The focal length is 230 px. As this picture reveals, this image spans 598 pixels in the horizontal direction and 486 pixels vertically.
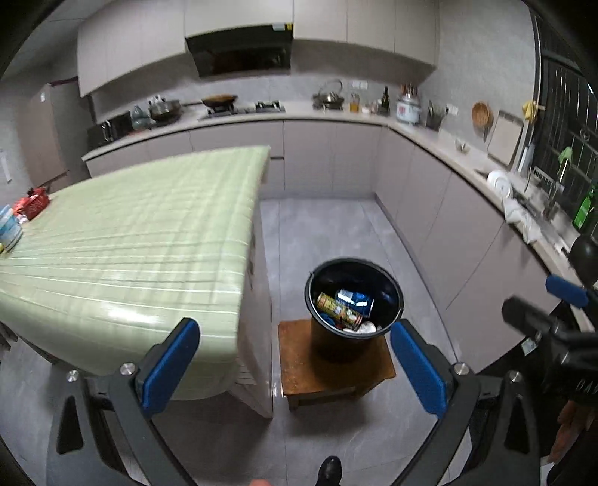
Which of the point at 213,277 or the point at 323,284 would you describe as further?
the point at 323,284

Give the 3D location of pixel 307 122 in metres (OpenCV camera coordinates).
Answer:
(0.119, -1.034, 1.572)

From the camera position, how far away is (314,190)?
203.1cm

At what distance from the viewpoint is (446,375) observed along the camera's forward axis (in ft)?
0.20

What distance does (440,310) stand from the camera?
1.16 metres

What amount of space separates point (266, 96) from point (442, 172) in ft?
5.73

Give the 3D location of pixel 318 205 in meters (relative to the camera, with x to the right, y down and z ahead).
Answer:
(0.235, -0.447, 2.024)

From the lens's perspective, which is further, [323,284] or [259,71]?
[259,71]

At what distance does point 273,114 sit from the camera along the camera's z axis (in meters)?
1.52

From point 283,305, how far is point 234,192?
91.6cm

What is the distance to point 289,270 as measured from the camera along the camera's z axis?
147.5 cm

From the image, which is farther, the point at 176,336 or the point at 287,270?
the point at 287,270

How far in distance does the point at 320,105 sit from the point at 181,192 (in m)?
1.83

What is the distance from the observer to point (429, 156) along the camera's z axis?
1.11 meters

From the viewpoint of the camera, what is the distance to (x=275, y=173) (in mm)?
1890

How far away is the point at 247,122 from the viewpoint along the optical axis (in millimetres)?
1540

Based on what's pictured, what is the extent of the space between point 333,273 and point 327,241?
3.539 ft

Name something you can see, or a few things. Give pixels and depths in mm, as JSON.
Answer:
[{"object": "green checked cloth", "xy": [150, 232], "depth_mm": 377}]
